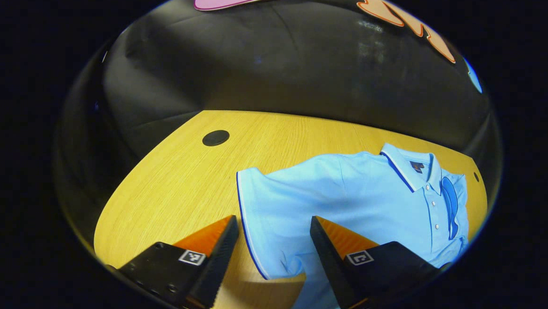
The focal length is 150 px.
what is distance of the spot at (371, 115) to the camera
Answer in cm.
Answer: 27.2
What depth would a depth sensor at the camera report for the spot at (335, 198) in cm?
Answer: 15.6
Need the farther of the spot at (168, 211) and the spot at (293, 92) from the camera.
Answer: spot at (293, 92)
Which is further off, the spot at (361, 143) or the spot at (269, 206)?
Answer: spot at (361, 143)
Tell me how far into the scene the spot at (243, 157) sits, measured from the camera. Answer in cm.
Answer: 21.3
